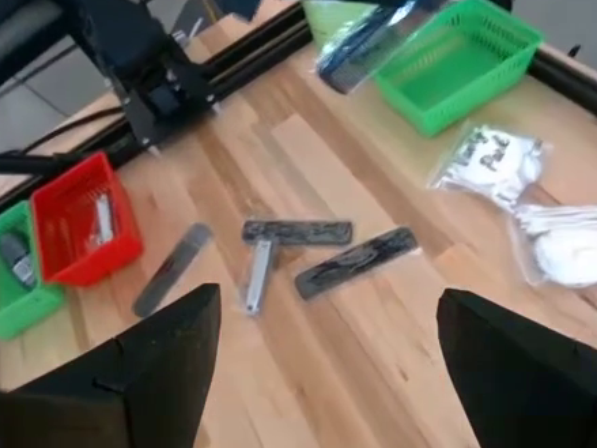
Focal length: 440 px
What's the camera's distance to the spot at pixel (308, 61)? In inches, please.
24.5 in.
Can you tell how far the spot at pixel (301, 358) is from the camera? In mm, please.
415 mm.
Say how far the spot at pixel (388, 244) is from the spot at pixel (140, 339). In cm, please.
39.1 cm.
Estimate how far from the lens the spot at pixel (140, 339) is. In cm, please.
7.3 cm.
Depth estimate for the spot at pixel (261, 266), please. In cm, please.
47.3 cm.
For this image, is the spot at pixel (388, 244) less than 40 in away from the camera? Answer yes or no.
Yes.
